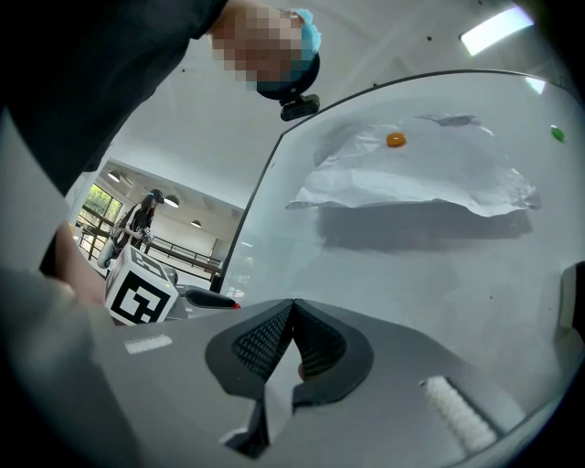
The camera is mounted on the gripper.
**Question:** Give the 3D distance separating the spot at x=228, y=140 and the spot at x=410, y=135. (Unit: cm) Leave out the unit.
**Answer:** 314.7

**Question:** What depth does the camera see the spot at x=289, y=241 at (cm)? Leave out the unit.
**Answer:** 22.7

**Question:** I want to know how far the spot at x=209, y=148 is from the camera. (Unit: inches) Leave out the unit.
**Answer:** 90.7

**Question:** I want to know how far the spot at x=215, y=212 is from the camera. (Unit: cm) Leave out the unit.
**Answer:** 390.7

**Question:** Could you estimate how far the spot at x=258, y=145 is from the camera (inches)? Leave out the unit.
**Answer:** 99.2

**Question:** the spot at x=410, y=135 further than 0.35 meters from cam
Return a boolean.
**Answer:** false

